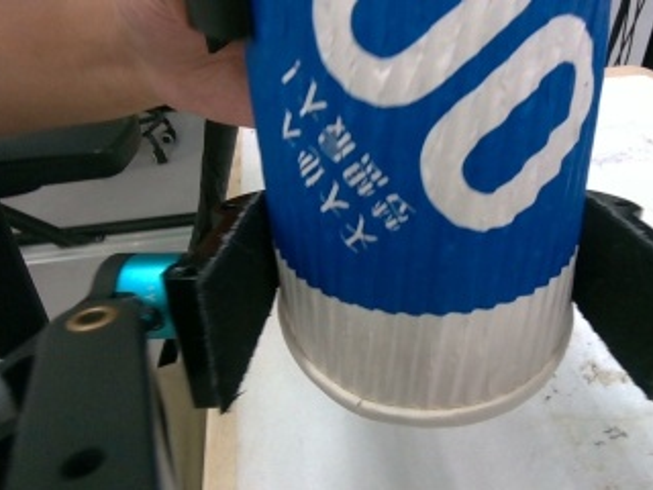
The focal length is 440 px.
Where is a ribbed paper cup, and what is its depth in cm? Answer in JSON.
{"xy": [425, 101], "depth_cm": 6.6}
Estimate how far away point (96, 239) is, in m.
1.498
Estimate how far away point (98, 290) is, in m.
0.080
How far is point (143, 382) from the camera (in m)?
0.057
